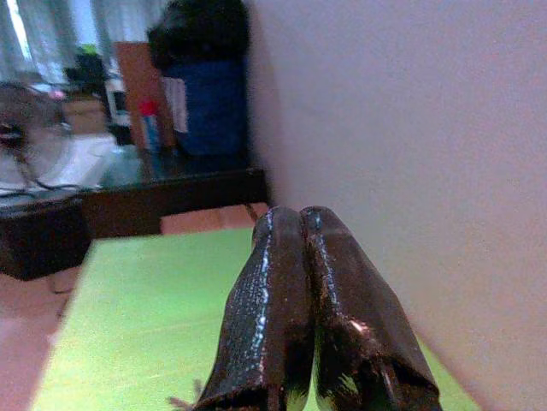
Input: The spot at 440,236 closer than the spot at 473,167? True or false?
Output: false
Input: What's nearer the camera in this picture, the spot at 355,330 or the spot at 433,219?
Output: The spot at 355,330 is the nearer one.
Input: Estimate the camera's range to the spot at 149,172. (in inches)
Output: I'd estimate 38.2 inches.
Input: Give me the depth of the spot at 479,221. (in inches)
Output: It's 12.6 inches away.
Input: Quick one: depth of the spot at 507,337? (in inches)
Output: Around 12.2 inches.
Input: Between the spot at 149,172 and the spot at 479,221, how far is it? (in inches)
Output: Approximately 33.5 inches.
